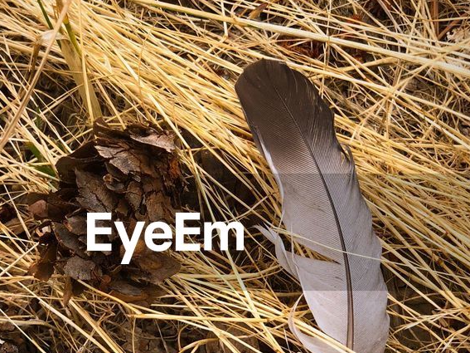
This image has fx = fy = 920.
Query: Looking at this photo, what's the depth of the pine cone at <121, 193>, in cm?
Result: Around 27.5 centimetres
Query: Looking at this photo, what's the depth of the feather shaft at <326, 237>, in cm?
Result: Around 28.2 centimetres
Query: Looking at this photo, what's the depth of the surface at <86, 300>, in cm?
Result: Around 29.0 centimetres
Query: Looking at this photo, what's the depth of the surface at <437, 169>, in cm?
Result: Around 29.7 centimetres
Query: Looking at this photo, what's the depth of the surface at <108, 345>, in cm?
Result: Around 28.9 centimetres
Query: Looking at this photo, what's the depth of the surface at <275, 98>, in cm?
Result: Around 28.1 centimetres
